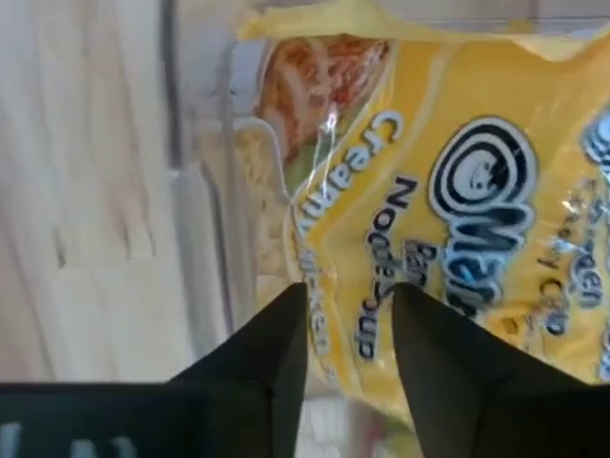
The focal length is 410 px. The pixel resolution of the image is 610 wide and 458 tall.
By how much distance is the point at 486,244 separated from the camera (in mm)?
99

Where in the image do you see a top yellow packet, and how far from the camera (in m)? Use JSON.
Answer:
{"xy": [500, 191], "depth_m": 0.095}

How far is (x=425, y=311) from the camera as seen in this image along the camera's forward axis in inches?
3.37

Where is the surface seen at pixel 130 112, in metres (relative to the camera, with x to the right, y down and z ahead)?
(-0.066, -0.044, 0.157)

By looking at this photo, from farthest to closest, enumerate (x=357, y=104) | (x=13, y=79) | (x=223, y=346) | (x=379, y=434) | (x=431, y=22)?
(x=379, y=434), (x=431, y=22), (x=13, y=79), (x=357, y=104), (x=223, y=346)

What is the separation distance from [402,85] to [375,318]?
0.202ft

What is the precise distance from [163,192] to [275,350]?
0.12m

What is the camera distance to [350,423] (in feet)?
0.74

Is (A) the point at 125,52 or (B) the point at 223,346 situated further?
(A) the point at 125,52

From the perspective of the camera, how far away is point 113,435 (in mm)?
35

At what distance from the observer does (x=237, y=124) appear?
16.6cm

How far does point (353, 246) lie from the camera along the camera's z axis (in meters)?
0.11

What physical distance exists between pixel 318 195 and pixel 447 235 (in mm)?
35

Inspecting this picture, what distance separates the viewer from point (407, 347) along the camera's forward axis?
84 mm

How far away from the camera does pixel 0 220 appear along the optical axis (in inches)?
6.26

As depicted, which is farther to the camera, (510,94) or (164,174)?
(164,174)

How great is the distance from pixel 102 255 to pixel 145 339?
44mm

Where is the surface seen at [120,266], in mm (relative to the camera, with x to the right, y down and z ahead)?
(-78, 16, 174)
